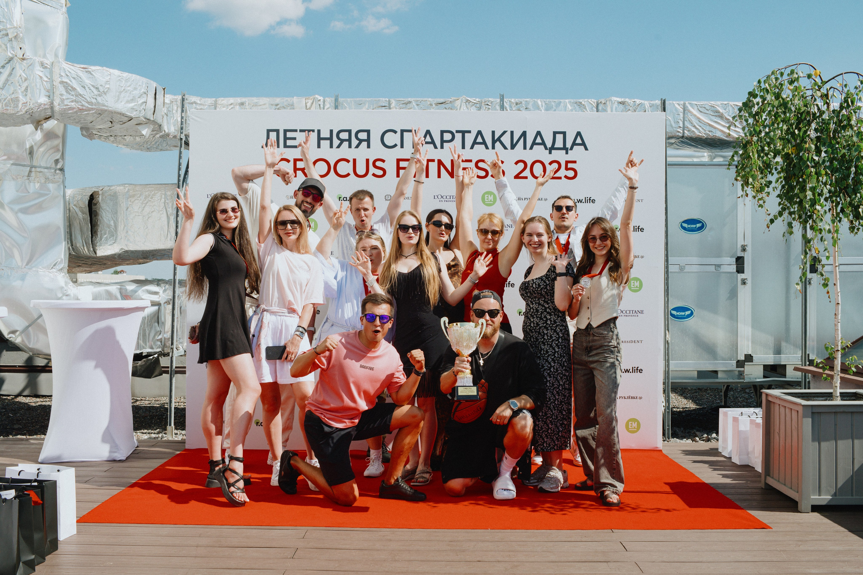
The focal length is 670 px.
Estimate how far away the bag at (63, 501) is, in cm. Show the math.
Endpoints: (58, 465), (59, 540)
True span ≈ 36.1 cm
Apparent span = √((59 − 58)² + (540 − 465)²) = 75 px
Depth = focal length × true span / apparent span = 670 × 36.1 / 75 = 322.5 cm
